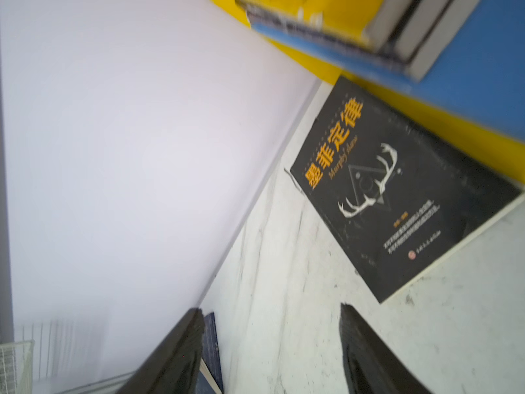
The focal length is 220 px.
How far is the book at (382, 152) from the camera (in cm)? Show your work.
True span: about 21.0 cm
Edge pixels: (334, 85), (453, 251)
Span in pixels = sqrt((453 - 334)^2 + (251 - 85)^2) = 204 px
Distance from the camera = focal length * true span / span in pixels = 220 * 21.0 / 204 = 22.6 cm
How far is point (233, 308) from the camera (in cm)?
46.2
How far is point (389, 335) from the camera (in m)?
0.23
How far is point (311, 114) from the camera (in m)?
0.35
